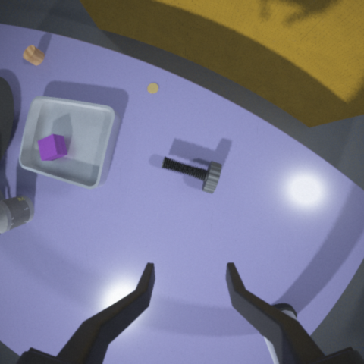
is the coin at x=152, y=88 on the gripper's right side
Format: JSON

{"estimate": false}

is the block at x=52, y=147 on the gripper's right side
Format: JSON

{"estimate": false}

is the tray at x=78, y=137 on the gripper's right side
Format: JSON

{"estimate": false}

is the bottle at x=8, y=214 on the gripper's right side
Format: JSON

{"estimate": false}

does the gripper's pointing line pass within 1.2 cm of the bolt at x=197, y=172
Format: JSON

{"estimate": false}

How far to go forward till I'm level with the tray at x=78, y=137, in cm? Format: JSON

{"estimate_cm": 23.5}

